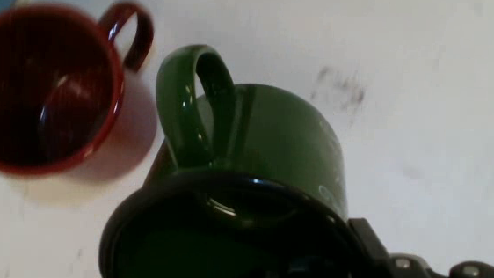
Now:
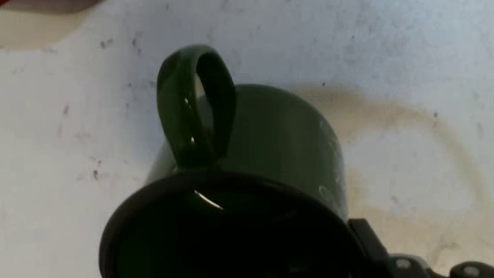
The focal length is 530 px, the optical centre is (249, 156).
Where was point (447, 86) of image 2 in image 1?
hidden
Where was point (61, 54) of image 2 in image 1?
[84, 210]
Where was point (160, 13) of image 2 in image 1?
hidden
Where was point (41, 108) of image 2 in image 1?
[60, 251]
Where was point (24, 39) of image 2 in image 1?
[57, 198]
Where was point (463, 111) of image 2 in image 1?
out of view
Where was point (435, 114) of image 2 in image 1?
out of view
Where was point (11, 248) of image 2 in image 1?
out of view
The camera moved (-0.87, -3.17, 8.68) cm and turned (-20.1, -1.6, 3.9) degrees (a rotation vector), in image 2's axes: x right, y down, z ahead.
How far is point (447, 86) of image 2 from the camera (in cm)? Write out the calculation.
In image 1: hidden, so can't triangulate
Depth by eye ≈ 25.1 cm
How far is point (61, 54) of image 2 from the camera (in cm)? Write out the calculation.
In image 1: (84, 210)
Lens distortion: small
Without the rotation = (84, 210) rotated by (20.1, 1.6, -3.9) degrees = (94, 33)
Disparity in x = 94 − 61 = 33 px
Pixels from centre = 94 − 249 = -155 px
Depth = (focal length × move right − pixels from centre × move ahead) ÷ disparity = (530 × (-0.87) − (-155) × 8.68) ÷ 33 = (-461.1 − (-1345.4)) ÷ 33 = 884.3 ÷ 33 = 26.8 cm
